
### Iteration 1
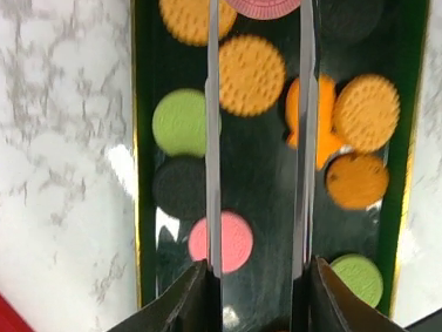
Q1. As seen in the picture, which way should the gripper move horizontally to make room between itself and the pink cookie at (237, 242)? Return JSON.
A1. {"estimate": "right"}

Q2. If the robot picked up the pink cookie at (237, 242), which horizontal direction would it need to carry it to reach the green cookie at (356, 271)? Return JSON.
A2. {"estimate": "right"}

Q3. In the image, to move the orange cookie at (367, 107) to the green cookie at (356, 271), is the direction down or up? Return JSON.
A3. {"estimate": "down"}


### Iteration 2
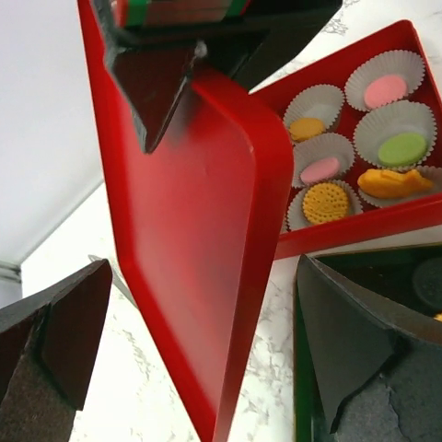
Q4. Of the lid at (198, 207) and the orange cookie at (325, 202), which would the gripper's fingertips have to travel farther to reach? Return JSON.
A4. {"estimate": "orange cookie"}

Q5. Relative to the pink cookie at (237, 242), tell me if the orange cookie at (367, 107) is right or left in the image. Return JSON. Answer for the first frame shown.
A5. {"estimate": "right"}

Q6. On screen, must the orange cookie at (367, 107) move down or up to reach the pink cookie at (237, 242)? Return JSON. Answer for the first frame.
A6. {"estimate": "down"}

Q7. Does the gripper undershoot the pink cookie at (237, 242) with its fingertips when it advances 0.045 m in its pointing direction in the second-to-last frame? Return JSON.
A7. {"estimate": true}

